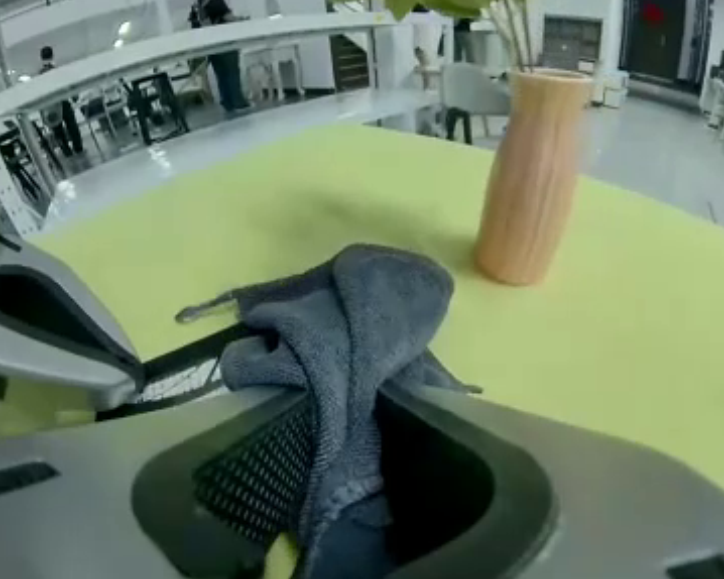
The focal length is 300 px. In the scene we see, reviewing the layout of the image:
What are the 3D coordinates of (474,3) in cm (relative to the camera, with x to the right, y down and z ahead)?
(6.1, -14.3, 11.0)

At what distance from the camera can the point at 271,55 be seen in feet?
10.777

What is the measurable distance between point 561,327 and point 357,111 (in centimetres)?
130.6

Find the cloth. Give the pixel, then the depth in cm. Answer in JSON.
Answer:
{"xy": [345, 325], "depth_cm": 11.1}

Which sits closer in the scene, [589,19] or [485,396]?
[485,396]

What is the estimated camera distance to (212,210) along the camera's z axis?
0.324 m

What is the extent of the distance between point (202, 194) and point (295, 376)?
35.6 cm

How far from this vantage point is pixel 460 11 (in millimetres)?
120

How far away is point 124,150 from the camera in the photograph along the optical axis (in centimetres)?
276.1

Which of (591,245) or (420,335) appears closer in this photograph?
(420,335)

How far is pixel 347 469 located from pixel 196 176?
0.470m

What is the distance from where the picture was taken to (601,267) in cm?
20.9

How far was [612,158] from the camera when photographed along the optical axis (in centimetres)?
214.9

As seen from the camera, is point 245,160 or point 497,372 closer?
point 497,372

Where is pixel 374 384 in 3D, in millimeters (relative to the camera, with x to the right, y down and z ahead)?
(4, 32, 102)

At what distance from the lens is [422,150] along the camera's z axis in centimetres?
40.4

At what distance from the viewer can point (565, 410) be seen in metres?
0.142

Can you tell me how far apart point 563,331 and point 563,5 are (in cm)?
526.2
